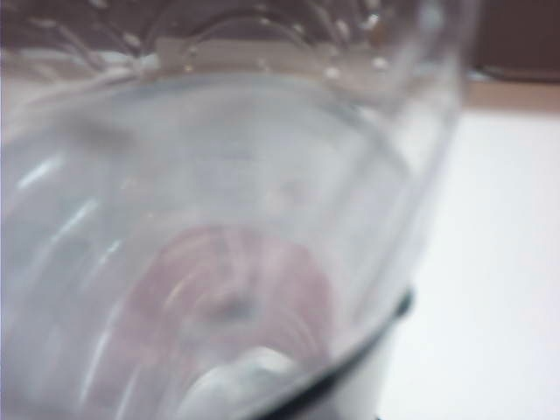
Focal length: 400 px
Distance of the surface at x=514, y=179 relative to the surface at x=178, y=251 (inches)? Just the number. 11.5
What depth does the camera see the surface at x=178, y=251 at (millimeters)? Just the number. 329
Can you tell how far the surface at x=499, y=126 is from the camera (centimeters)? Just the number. 43.0
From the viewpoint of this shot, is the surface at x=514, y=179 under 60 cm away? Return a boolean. True
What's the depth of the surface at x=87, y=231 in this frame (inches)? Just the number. 13.5
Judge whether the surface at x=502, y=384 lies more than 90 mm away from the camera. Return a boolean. True
